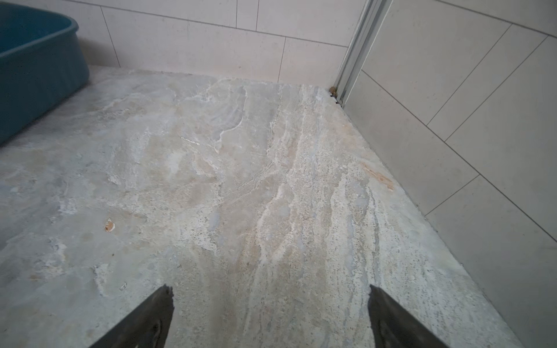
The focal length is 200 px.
Along its own axes, the gripper should go toward the blue tub at x=43, y=67 by 24.4 cm to the left and 10.2 cm up.
To be level with the blue tub at x=43, y=67, the gripper must still advance 19.0 cm.
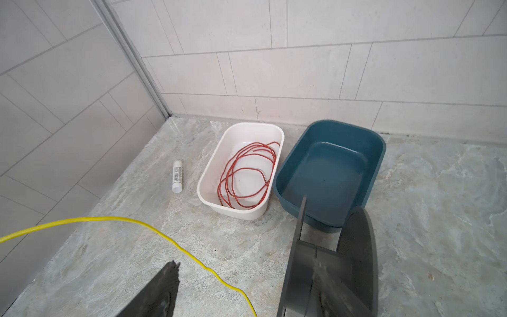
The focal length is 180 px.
To be level with the white tub at x=243, y=133, the gripper must still advance 44.2 cm.
